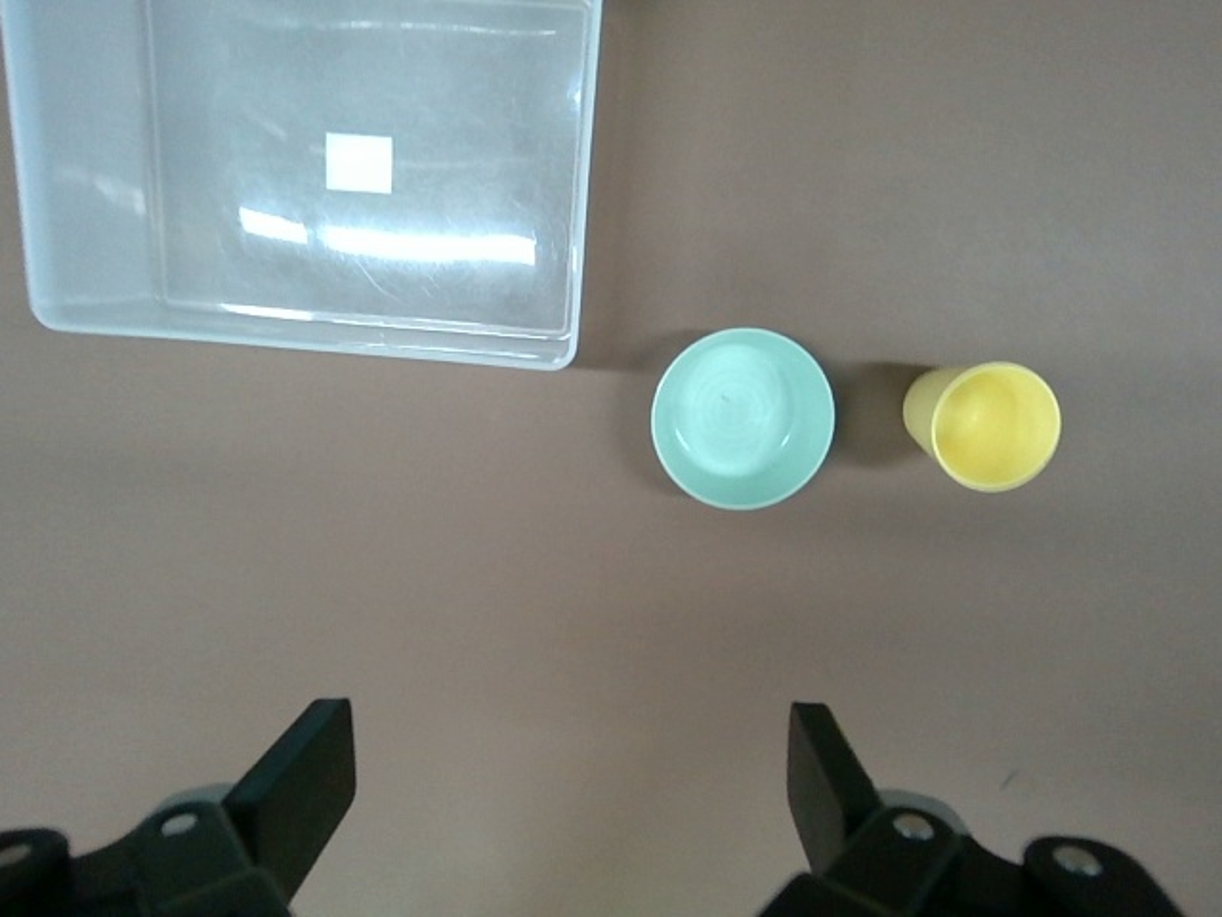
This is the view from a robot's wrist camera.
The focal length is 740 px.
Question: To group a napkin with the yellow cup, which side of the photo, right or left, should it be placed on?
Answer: Right

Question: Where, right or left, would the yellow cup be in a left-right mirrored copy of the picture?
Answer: Left

